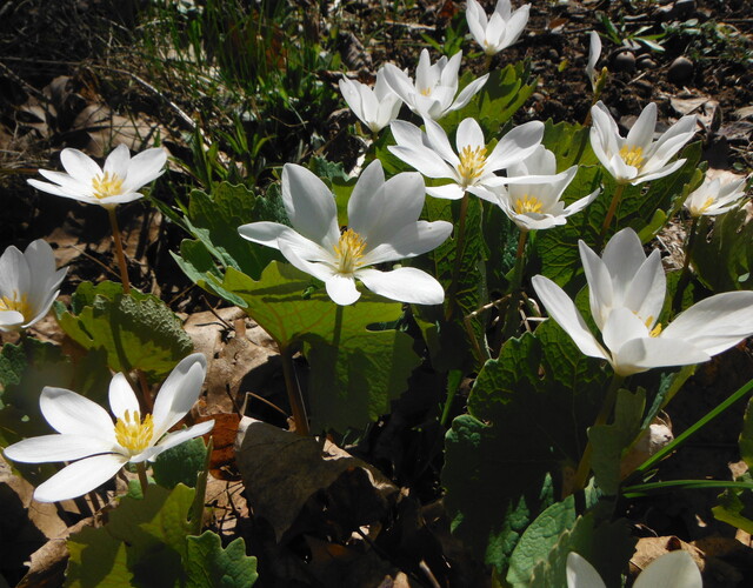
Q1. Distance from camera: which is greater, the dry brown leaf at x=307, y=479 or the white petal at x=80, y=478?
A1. dry brown leaf

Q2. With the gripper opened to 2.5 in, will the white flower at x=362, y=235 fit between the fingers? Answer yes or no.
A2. Yes.

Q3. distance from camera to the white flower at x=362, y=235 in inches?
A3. 10.5

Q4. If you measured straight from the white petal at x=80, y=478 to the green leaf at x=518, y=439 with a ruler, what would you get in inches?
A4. 4.2

